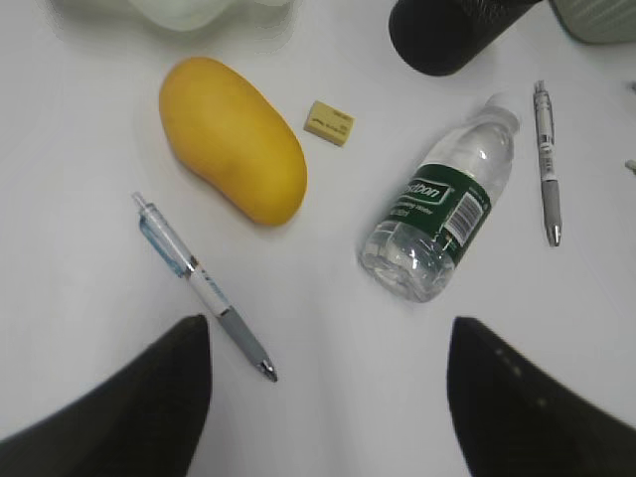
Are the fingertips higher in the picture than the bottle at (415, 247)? No.
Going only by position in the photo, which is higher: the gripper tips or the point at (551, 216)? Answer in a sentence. In the photo, the point at (551, 216) appears higher than the gripper tips.
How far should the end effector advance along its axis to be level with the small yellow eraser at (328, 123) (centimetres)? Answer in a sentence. The axial distance from the jaws to the small yellow eraser at (328, 123) is 25.2 centimetres.
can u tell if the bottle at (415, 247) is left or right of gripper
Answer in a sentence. To grasp the bottle at (415, 247), the jaws have to slide right.
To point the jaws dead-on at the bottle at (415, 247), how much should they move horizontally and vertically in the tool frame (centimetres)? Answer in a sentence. To center the bottle at (415, 247) on the tool axis, the gripper moves 5.8 centimetres to the right and 5.3 centimetres down.
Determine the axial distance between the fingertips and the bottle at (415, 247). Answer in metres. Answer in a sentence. The approach-axis offset between the TCP and the bottle at (415, 247) is 0.179 metres.
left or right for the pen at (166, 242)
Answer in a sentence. Horizontally, the pen at (166, 242) is offset from the gripper to the left.
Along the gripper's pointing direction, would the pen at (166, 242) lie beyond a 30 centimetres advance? No
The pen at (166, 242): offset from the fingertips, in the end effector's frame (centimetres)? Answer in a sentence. The hand-frame displacement from the fingertips to the pen at (166, 242) is 9.7 centimetres to the left, 4.8 centimetres down and 17.5 centimetres forward.
